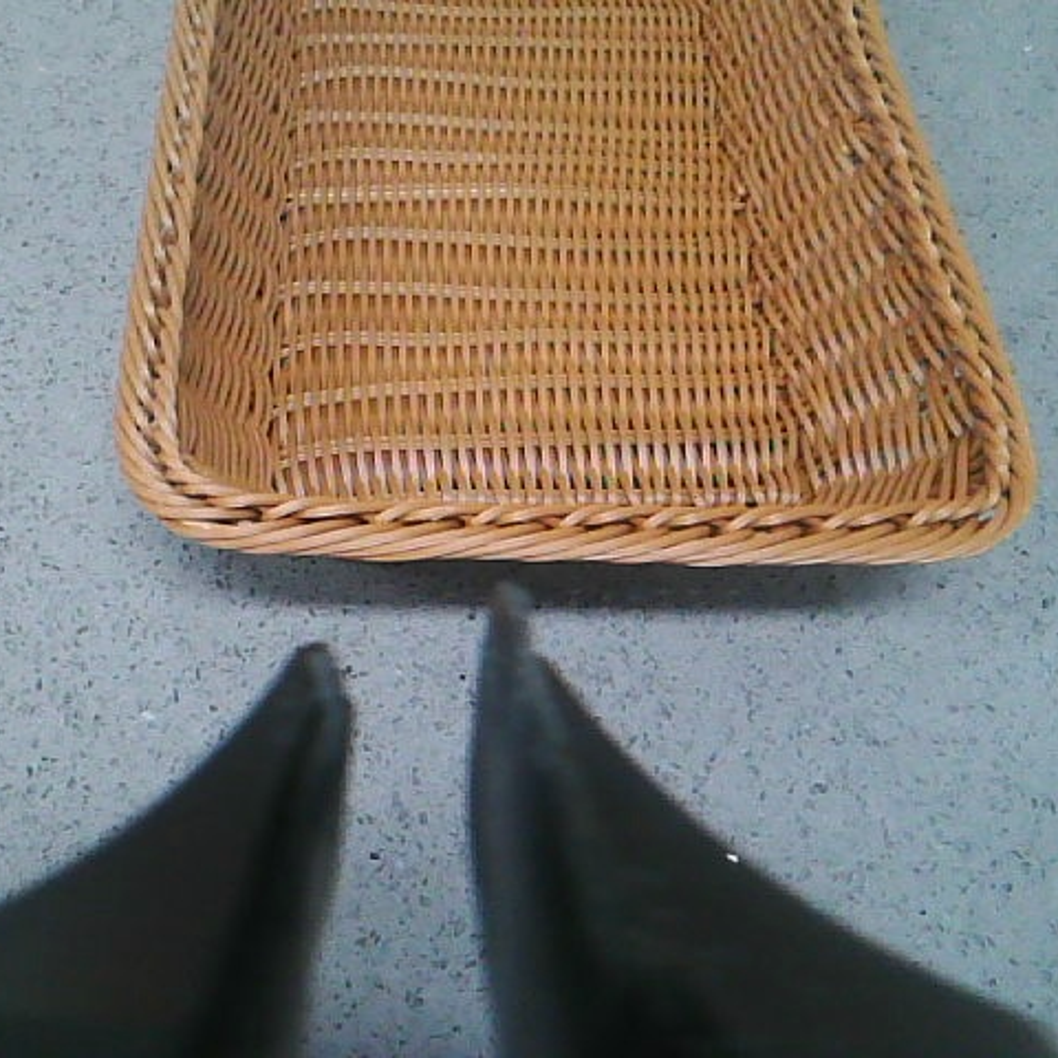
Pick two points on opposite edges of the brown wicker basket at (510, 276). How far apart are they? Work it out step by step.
Actual size ~ 24.3 cm
Edges: (135, 282), (977, 282)
Apparent size = 977 - 135 = 842 px
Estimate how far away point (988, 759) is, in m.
0.314
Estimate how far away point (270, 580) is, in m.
0.327
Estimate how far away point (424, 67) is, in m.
0.437
